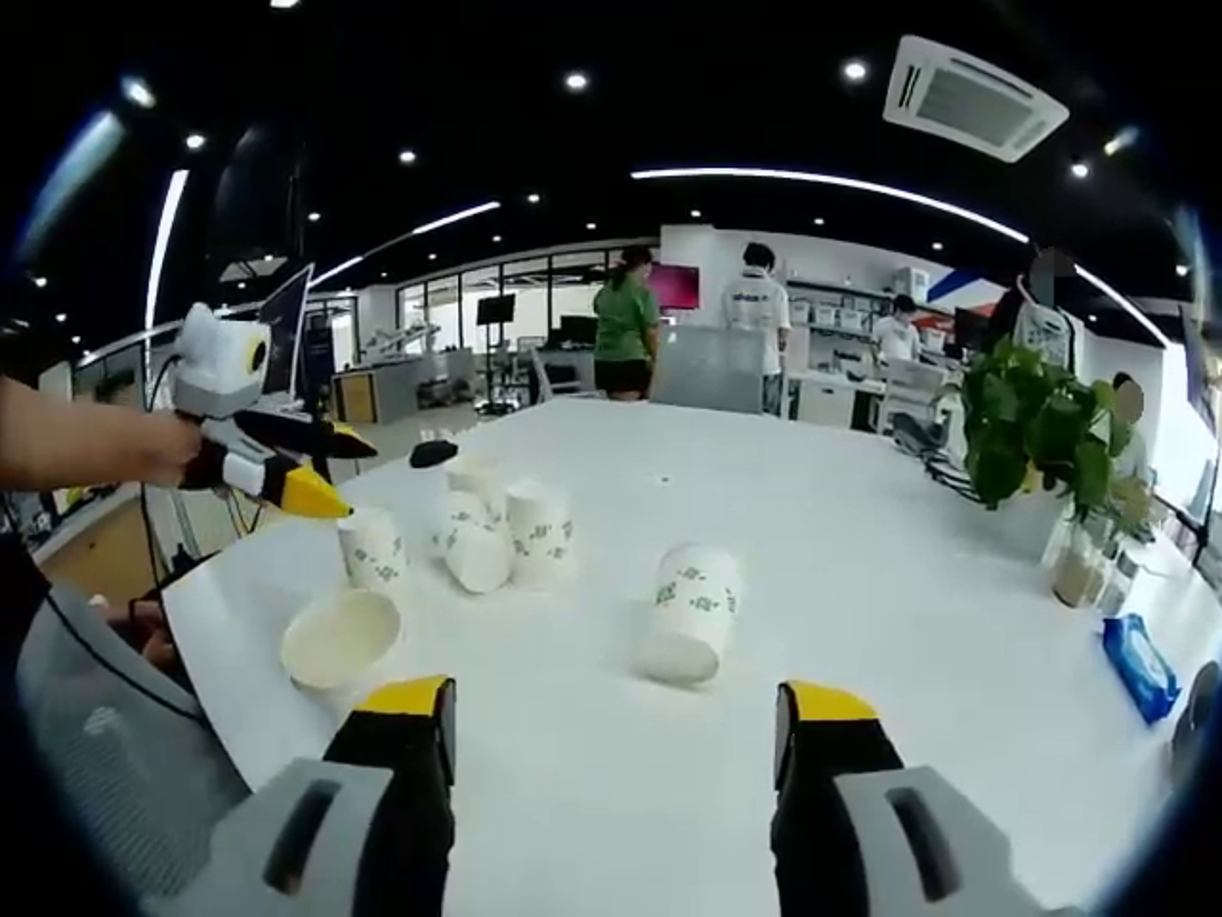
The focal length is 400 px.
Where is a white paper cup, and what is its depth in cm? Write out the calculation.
Pixel: (541, 520)
Endpoints: (537, 483), (545, 588)
Apparent size = sqrt((545 - 537)^2 + (588 - 483)^2) = 105 px
Actual size: about 9.5 cm
Depth = focal length * actual size / apparent size = 400 * 9.5 / 105 = 36.2 cm
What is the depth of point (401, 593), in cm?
31.9
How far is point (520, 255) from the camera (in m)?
5.052
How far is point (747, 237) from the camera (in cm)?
428.7
